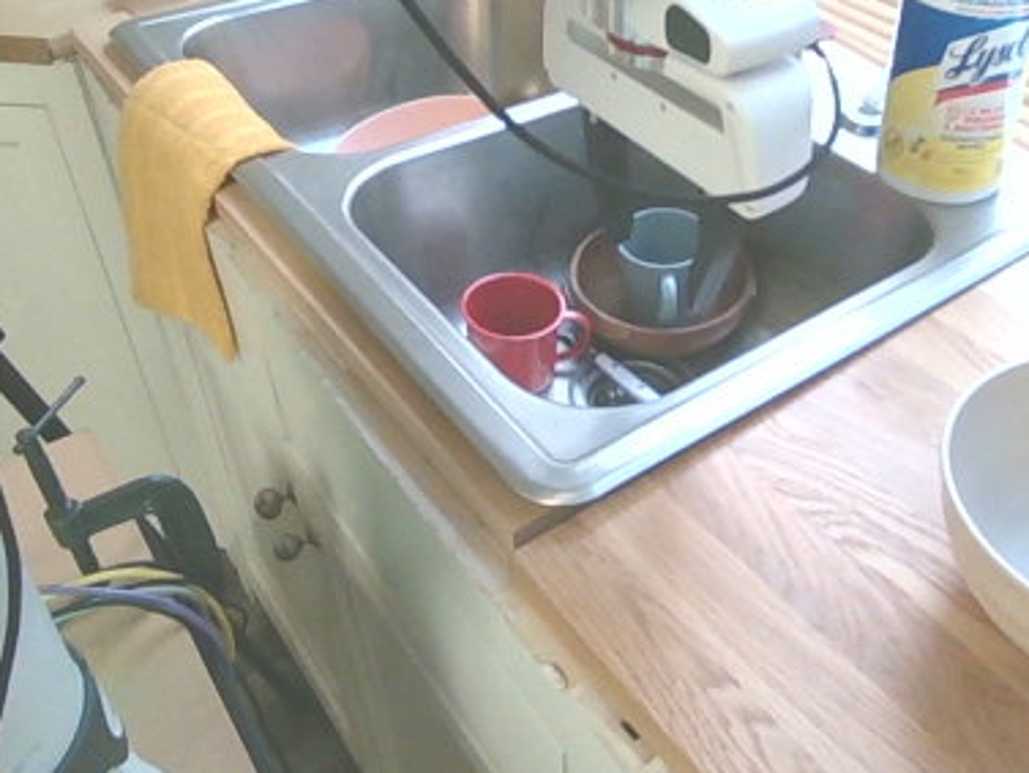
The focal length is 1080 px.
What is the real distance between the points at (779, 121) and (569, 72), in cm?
17.3
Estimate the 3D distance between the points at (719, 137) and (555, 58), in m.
0.152
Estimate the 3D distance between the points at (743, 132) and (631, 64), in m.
0.101
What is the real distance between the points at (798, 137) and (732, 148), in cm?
3.3
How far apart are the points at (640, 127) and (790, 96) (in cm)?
11.0
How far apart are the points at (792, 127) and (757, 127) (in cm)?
2.3
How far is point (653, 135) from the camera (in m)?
0.594
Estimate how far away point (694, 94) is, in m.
0.553
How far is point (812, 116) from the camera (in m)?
0.530
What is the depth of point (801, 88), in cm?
52.1
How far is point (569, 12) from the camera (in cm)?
62.0
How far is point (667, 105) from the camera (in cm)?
57.2
